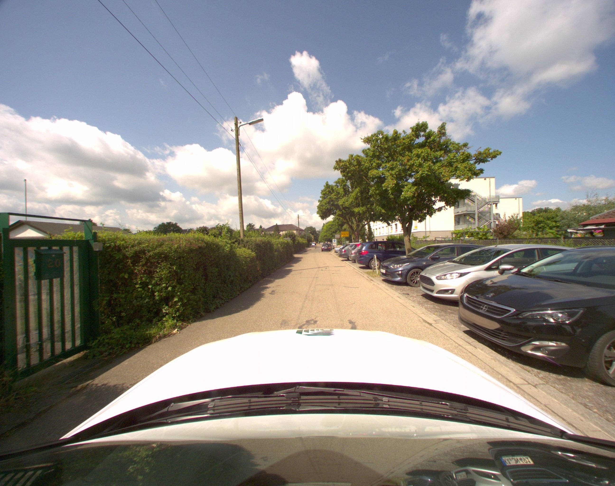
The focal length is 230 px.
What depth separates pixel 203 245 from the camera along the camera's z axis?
5.13m

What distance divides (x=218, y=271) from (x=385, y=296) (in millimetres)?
4605

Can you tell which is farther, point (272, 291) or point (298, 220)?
point (298, 220)

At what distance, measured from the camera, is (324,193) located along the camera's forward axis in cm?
2449

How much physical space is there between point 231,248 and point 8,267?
460 centimetres

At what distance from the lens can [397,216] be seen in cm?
1066

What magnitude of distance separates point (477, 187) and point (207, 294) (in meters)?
46.9

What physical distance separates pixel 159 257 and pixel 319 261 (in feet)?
54.8

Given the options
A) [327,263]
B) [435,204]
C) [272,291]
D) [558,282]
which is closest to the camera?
[558,282]

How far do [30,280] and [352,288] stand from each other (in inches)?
273

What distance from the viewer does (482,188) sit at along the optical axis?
129 feet

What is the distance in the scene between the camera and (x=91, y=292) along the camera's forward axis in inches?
145

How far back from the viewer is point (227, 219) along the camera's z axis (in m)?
9.19

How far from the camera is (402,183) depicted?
935 cm

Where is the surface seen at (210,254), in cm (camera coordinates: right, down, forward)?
(-242, 32, 552)

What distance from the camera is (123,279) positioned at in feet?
14.3

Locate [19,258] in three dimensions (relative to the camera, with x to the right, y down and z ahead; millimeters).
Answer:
(-3577, 201, 2813)

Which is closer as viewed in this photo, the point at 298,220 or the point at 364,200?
the point at 364,200

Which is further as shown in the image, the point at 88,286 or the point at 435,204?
the point at 435,204

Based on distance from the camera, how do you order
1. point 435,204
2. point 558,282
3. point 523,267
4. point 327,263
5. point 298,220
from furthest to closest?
point 298,220 > point 327,263 > point 435,204 > point 523,267 > point 558,282

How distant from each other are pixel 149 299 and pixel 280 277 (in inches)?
258

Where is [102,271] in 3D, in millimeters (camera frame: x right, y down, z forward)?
(-3530, 494, 3885)

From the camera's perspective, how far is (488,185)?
129ft
